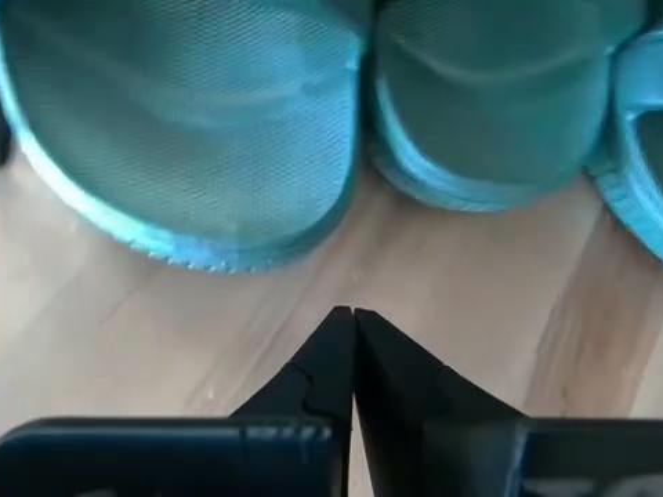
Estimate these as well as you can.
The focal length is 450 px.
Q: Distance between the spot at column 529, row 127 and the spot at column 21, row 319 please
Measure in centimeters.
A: Roughly 16.9 cm
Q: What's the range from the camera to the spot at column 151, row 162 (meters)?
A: Roughly 0.115 m
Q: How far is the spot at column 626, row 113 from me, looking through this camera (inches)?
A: Roughly 6.6 in
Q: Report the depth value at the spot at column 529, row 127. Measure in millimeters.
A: Roughly 155 mm
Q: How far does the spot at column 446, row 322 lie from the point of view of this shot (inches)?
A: Roughly 6.1 in
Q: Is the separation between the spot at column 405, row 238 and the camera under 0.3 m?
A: Yep
